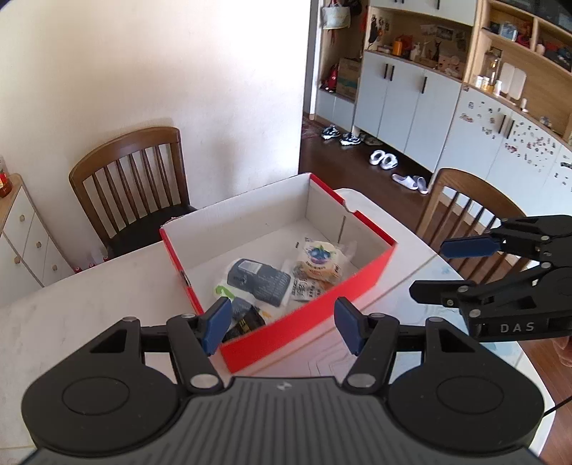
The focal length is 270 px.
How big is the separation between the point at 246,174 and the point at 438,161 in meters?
1.540

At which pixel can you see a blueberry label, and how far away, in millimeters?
(320, 259), 400 millimeters

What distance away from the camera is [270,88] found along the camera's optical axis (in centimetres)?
103.5

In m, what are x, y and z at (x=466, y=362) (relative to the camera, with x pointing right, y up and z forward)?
(0.052, -0.036, 0.057)

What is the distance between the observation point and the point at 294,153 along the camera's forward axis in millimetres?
1362

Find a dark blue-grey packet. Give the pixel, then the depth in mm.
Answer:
(259,281), 374 mm

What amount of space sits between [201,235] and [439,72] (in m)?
2.048

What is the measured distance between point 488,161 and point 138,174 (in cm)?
208.9

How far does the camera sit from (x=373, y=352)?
7.3 cm

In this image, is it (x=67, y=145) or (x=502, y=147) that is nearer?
(x=67, y=145)

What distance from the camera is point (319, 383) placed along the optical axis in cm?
5.9

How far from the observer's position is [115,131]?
79.7 cm

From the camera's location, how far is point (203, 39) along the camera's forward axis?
29.48 inches

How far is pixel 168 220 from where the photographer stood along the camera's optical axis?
1011 millimetres

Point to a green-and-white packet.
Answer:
[223,292]

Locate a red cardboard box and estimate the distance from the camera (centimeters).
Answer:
(315, 304), 30.2 centimeters

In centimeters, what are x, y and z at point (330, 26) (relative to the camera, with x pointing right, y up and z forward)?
(48.7, 218.5, 209.6)

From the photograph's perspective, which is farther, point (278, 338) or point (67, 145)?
point (67, 145)

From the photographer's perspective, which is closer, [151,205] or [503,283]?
[503,283]

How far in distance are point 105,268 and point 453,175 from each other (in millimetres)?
992

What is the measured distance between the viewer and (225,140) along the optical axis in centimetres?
109.9
